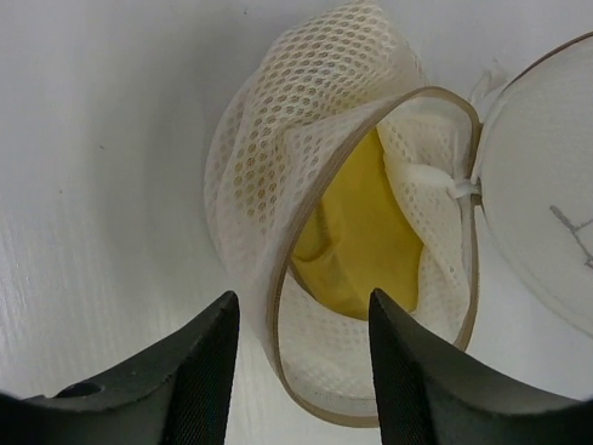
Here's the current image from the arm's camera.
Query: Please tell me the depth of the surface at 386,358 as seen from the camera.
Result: Maybe 11.4 centimeters.
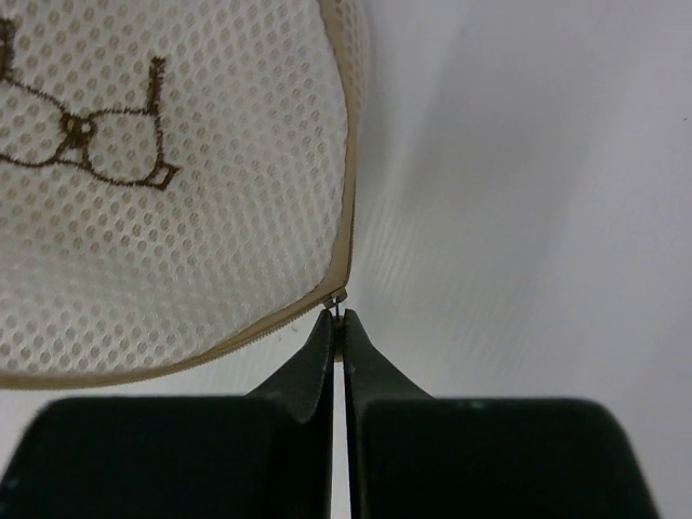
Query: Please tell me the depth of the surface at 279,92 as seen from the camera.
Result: Maybe 12.9 centimeters.
